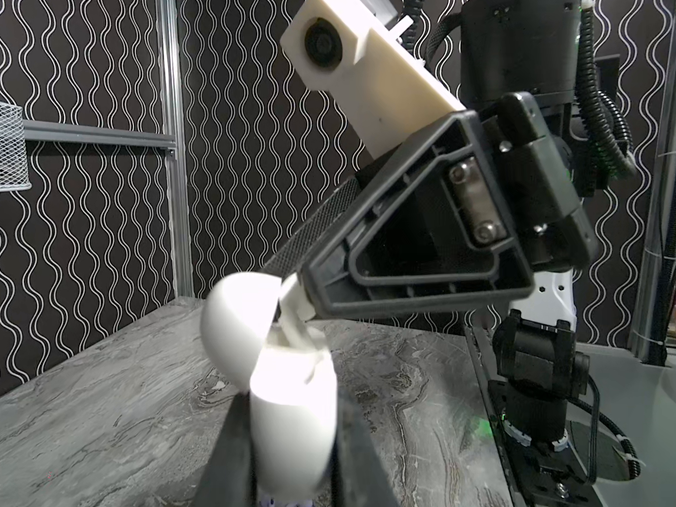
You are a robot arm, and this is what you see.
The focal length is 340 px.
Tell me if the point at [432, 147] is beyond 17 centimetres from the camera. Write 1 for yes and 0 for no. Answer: 0
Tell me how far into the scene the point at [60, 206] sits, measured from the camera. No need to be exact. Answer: 58 centimetres or so.
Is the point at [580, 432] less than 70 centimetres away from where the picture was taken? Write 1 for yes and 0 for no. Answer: 1
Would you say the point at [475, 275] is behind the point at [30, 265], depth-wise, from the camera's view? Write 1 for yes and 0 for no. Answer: 0
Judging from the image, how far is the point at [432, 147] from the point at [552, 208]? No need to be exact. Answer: About 5 centimetres.
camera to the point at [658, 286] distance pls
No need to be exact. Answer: Roughly 65 centimetres.
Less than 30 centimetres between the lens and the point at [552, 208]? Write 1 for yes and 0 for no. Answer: 1
